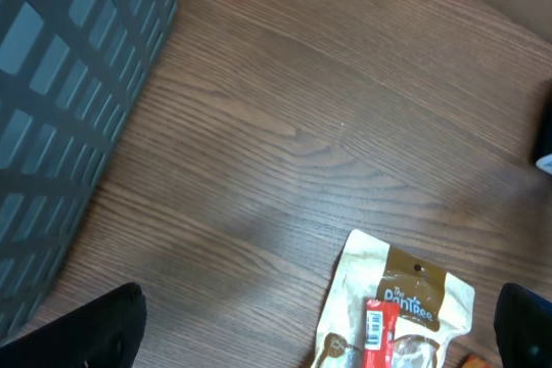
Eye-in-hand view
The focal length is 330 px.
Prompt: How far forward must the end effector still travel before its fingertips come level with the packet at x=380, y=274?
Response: Roughly 18.2 centimetres ahead of the tips.

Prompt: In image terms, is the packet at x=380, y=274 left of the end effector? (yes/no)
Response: no

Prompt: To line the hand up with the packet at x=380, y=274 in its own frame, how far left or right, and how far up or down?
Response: It's 6.4 centimetres right and 14.9 centimetres down in the gripper's frame.

